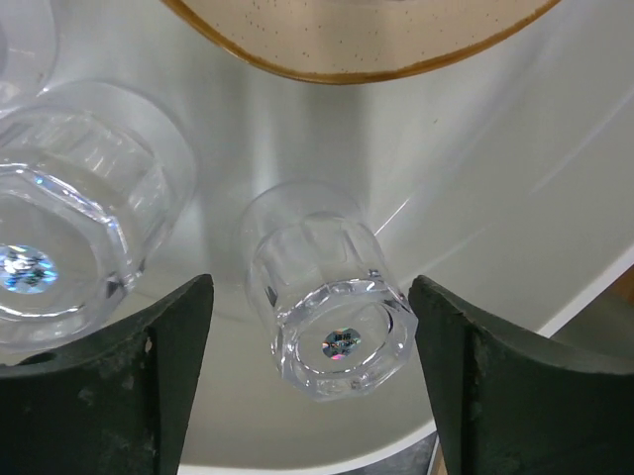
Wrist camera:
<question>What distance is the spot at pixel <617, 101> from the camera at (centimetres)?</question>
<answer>14.1</answer>
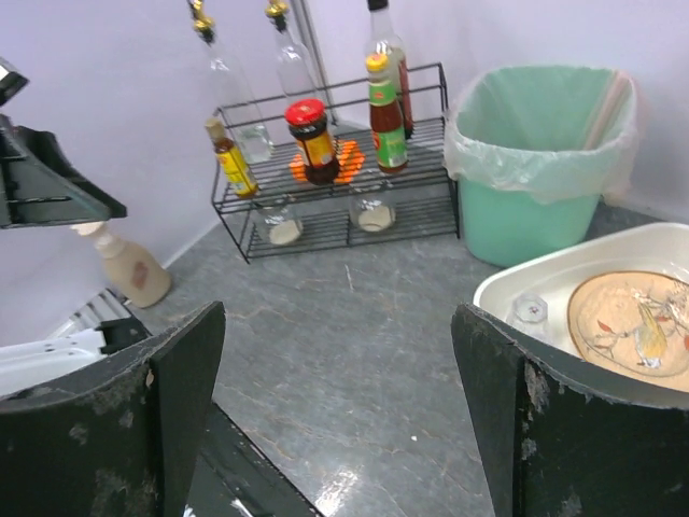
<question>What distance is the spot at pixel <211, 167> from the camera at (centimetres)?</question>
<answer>98.6</answer>
